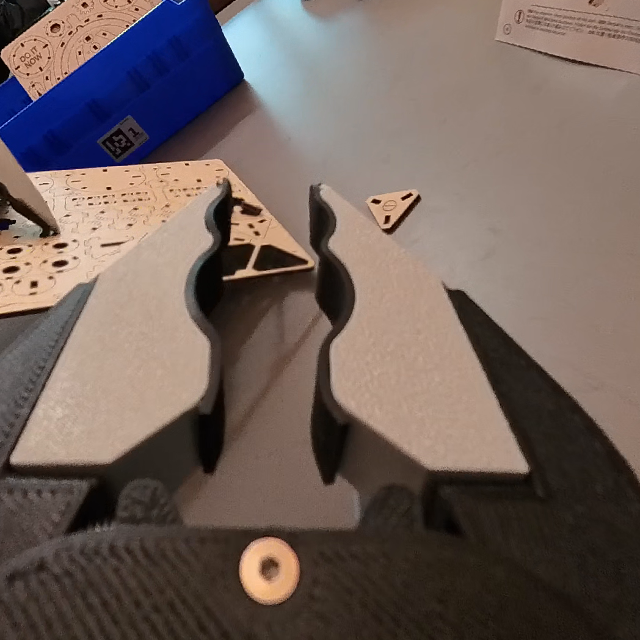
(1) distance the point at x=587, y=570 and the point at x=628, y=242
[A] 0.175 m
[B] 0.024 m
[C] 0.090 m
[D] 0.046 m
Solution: A
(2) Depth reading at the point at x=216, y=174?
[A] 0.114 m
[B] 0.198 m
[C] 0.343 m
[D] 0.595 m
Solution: C
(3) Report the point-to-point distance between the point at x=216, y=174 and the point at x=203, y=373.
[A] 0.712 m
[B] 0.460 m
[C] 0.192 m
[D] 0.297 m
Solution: D
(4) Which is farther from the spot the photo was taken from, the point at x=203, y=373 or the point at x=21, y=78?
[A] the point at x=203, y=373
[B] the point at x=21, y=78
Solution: B
